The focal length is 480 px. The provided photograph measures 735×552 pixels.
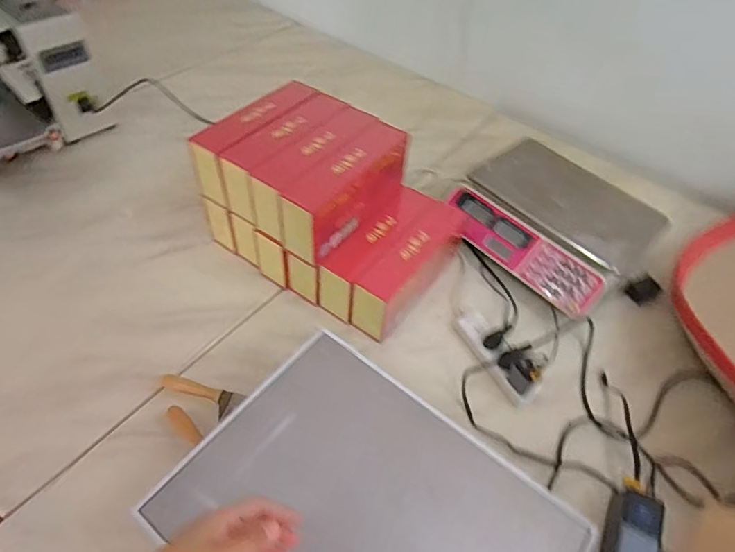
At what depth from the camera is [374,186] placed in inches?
31.17

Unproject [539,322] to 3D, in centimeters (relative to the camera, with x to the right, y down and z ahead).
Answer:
(31.0, 8.4, 85.9)

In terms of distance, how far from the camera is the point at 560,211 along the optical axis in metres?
0.88

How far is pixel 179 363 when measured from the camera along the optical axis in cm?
78.3

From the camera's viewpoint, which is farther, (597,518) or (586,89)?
(586,89)

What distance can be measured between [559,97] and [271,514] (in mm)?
1310

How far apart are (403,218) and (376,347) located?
23.7 centimetres

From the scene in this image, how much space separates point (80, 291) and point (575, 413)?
3.054 ft

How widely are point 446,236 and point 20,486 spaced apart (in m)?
0.74

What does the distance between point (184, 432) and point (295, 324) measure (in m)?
0.25

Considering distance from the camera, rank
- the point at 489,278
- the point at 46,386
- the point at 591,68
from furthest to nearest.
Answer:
1. the point at 591,68
2. the point at 489,278
3. the point at 46,386

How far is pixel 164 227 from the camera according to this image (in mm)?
999

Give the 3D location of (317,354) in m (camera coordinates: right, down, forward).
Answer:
(-0.068, 0.105, 0.643)

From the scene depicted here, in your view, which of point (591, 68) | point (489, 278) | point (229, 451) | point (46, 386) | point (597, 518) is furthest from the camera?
point (591, 68)

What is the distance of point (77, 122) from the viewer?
42.84 inches

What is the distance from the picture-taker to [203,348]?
31.63 inches

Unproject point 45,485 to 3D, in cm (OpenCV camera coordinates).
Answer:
(-44.2, 28.7, 65.3)

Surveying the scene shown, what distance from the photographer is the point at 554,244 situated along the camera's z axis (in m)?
0.88

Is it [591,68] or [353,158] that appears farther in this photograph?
[591,68]

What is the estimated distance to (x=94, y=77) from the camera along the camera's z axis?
3.470ft

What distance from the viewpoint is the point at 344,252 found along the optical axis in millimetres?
790

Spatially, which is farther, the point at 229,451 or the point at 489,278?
the point at 489,278

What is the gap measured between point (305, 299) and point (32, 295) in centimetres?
54.1
